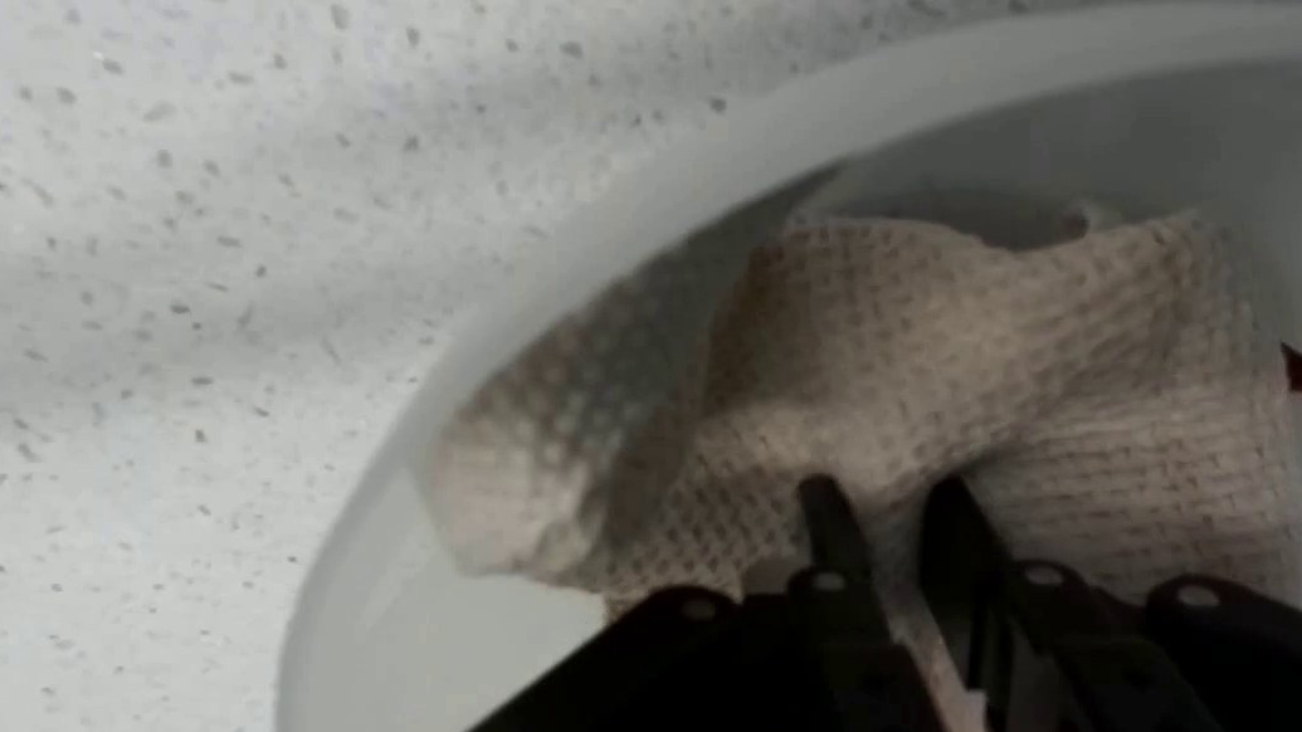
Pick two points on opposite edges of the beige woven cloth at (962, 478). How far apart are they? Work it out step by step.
Actual size ≈ 13.8 cm
Opposite edges: (434, 487), (1297, 473)
Size in the image = √((1297 − 434)² + (487 − 473)²) = 863 px
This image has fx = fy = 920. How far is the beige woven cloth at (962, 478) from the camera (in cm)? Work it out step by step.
Distance = focal length × actual size ÷ size in the image = 920 × 13.8 ÷ 863 = 14.7 cm
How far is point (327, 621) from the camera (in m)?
0.211
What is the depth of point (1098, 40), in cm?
14.3
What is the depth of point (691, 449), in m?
0.153
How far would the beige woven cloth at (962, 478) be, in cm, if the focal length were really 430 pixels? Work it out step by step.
Distance = focal length × actual size ÷ size in the image = 430 × 13.8 ÷ 863 = 6.9 cm
